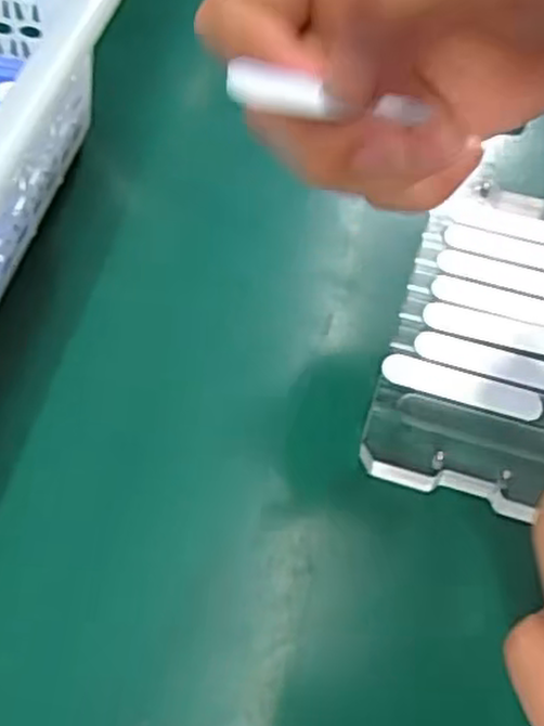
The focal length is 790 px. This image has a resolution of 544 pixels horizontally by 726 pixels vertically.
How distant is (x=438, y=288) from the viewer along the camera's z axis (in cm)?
27.3

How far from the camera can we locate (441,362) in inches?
10.24

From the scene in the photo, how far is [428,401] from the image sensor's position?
0.25 m

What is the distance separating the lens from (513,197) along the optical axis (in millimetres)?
292

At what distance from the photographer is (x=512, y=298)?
0.27 m

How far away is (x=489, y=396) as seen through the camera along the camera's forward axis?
254mm
